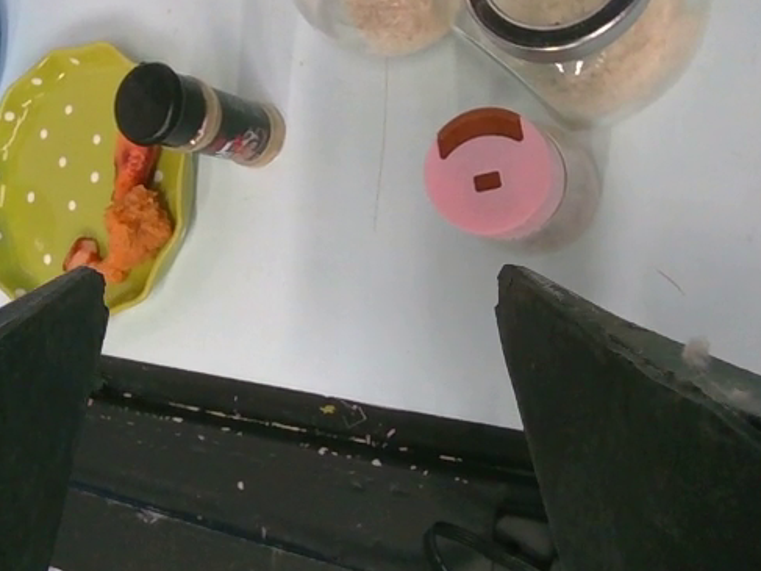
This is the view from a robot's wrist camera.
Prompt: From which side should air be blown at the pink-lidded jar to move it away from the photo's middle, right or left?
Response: left

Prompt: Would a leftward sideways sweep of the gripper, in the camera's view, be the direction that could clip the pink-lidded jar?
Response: no

